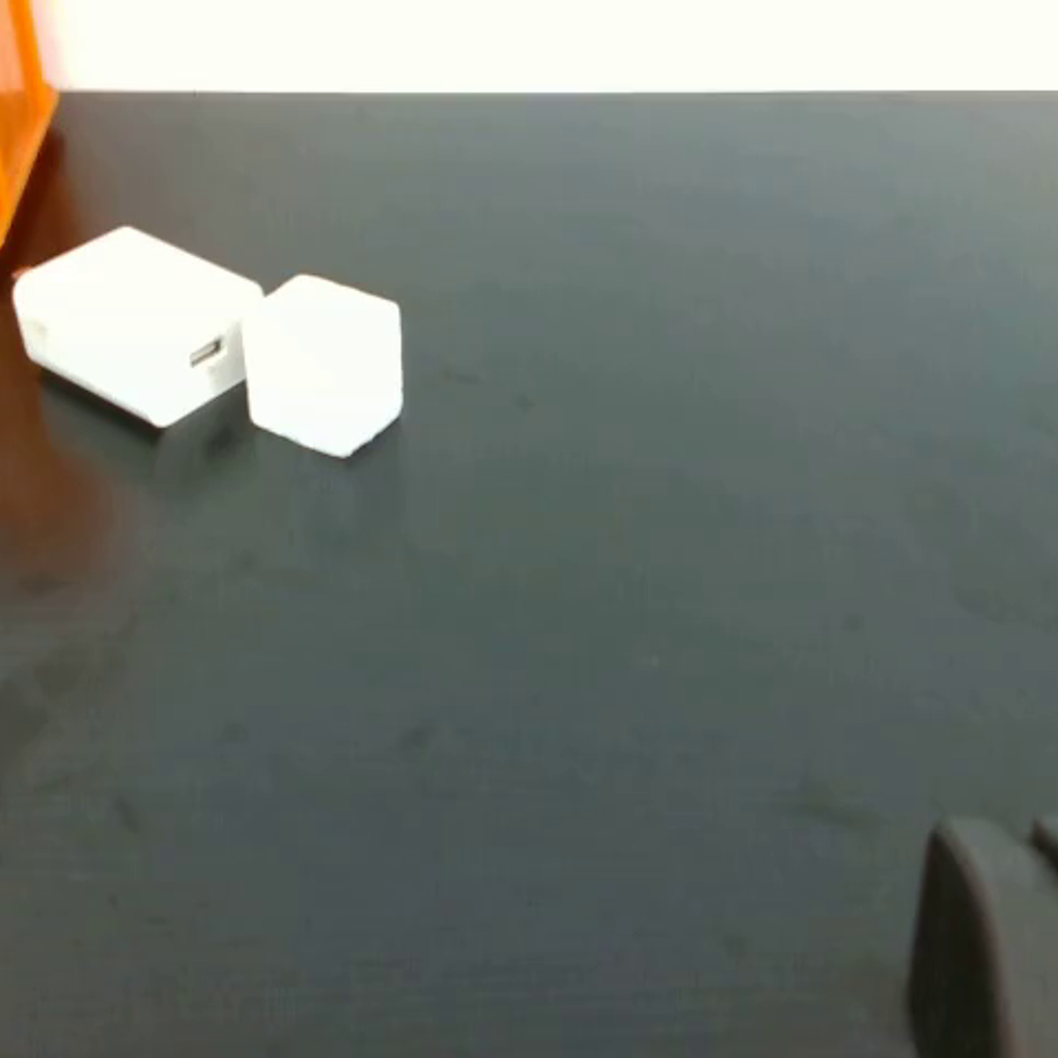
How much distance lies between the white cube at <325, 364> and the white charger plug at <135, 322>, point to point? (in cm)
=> 5.7 centimetres
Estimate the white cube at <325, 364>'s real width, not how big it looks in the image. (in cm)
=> 4.2 centimetres
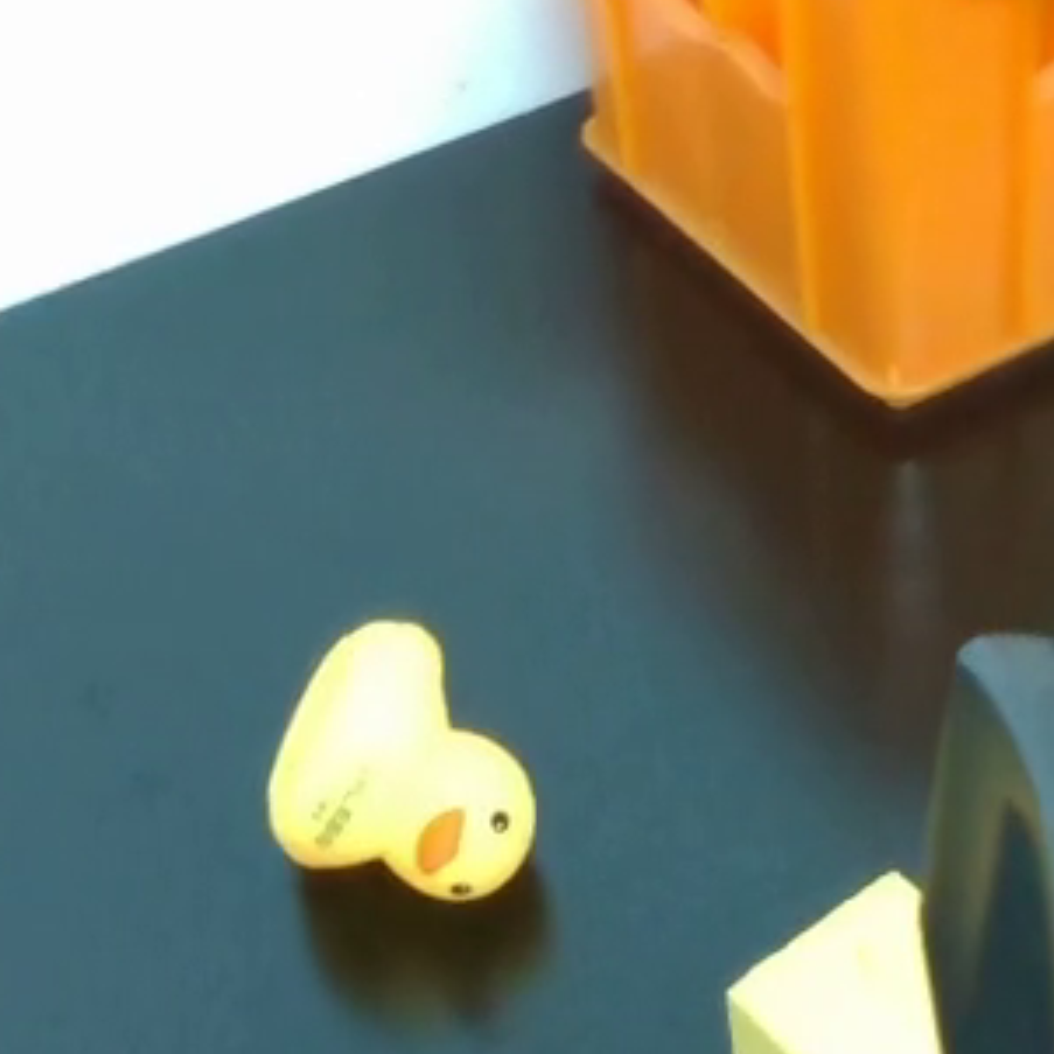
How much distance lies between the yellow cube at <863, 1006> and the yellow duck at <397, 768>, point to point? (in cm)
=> 9.2 centimetres
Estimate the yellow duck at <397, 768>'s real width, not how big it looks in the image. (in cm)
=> 4.6 centimetres
